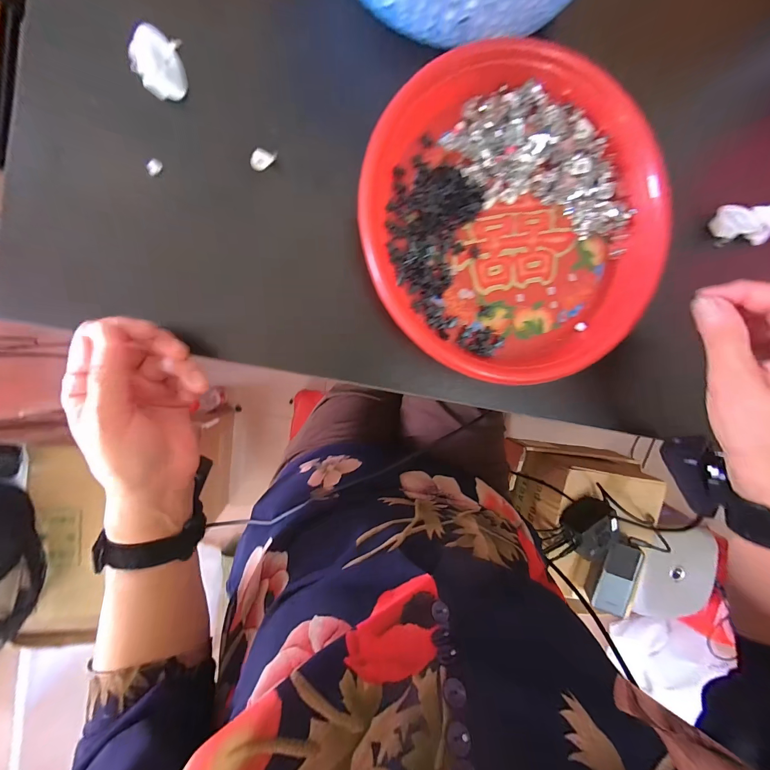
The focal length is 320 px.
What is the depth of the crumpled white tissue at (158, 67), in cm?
21.2
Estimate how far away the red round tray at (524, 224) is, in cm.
25.5
